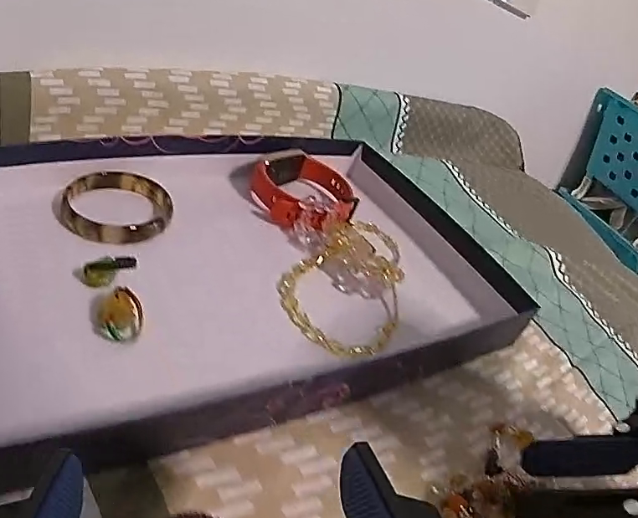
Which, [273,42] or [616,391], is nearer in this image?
[616,391]

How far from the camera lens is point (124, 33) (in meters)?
0.331

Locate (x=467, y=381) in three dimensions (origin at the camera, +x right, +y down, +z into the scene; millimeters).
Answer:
(80, 61, 257)

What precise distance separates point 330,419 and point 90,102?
269 mm

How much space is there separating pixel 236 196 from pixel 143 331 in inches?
5.25

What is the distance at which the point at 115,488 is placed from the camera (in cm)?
14.7

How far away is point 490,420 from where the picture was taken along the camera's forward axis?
0.240m

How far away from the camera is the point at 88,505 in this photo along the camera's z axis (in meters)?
0.138

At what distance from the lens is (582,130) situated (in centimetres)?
85.3

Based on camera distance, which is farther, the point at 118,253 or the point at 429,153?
the point at 429,153

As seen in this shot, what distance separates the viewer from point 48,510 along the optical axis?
0.077 metres

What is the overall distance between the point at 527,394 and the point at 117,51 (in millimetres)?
352

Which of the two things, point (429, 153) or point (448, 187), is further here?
point (429, 153)

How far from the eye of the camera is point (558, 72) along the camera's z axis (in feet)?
2.279

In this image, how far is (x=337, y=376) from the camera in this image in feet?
0.619

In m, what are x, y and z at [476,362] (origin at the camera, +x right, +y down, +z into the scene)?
(0.089, 0.054, 0.271)

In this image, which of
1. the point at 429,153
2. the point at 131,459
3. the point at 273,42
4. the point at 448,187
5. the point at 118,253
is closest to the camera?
the point at 131,459

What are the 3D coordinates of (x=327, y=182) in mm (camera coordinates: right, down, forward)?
(7, -53, 355)

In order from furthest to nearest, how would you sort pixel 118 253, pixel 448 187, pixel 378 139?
pixel 378 139 → pixel 448 187 → pixel 118 253

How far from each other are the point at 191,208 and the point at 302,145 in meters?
0.105

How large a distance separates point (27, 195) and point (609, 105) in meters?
0.928

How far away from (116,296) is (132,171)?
0.111 metres

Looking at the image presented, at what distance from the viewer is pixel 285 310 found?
24.7 cm
